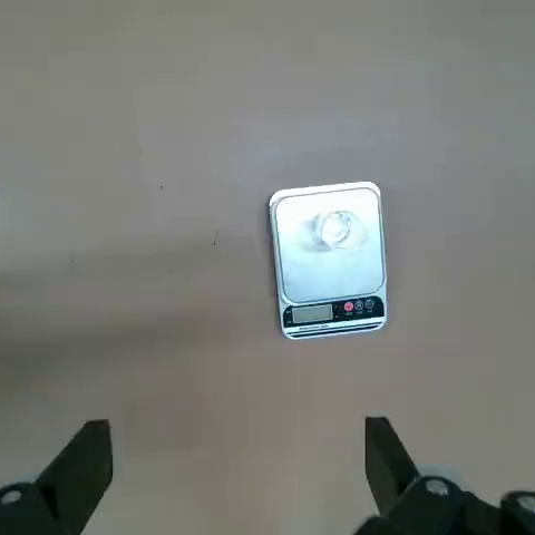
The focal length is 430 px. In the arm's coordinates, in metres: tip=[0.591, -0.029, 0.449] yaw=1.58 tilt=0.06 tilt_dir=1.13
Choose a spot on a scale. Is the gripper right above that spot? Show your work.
Scale: pixel (327, 227)
Where the gripper would land: (242, 263)
Offset right in the image ≈ 0.108 m
Offset up in the image ≈ 0.049 m
Image right, in the arm's axes = (cos(yaw), sin(yaw)) = (cos(1.58), sin(1.58)) = (-0.009, 1.000)
Image up, in the arm's axes = (-sin(yaw), cos(yaw)) = (-1.000, -0.009)
Move = offset right × image right + offset up × image up = 0.108 × (-0.009, 1.000) + 0.049 × (-1.000, -0.009) = (-0.050, 0.108) m
Goal = tip + move = (0.591, -0.029) + (-0.050, 0.108) = (0.541, 0.079) m
Distance to move = √((-0.050)² + 0.108²) = 0.119 m
Lined up (within 0.02 m)? 0.119 ≥ 0.02, so no
